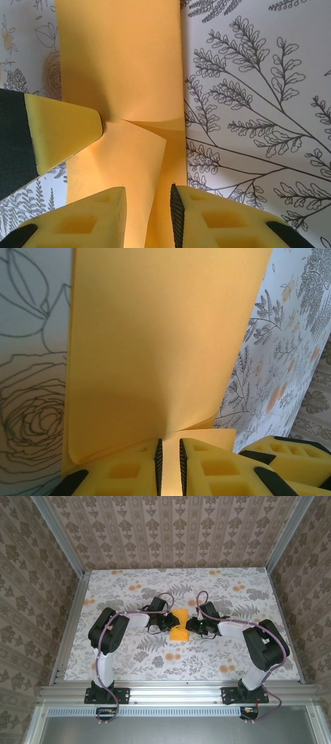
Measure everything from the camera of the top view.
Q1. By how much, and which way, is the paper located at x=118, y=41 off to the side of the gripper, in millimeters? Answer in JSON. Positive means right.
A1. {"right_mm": -16}

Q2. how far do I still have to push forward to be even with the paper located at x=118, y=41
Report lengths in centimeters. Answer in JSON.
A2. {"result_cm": 5.9}

